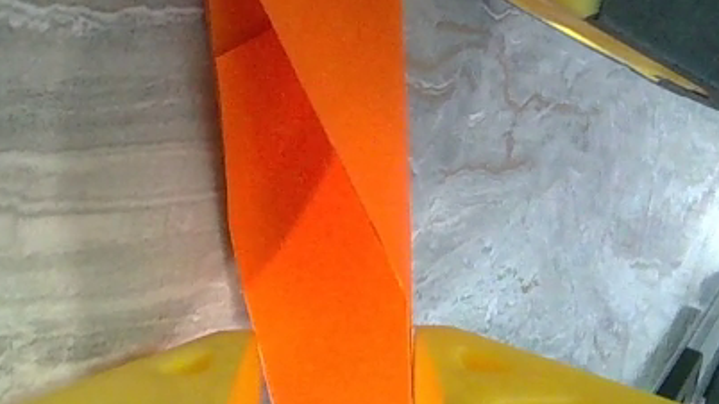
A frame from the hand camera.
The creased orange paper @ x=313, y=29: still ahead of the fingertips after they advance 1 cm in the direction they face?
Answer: Yes.
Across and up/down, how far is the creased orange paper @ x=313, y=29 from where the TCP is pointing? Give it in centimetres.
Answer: Left by 0.3 cm, then up by 3.9 cm.
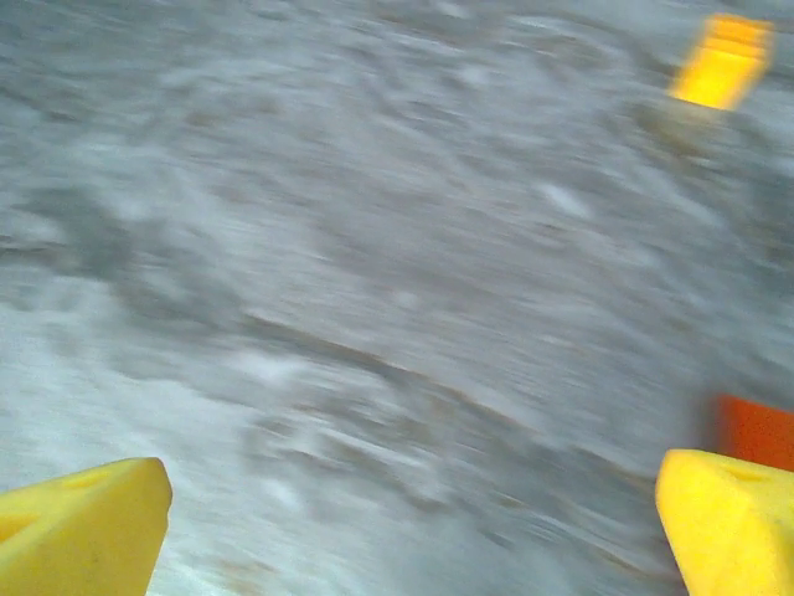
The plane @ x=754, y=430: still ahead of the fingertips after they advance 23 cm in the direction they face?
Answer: No.
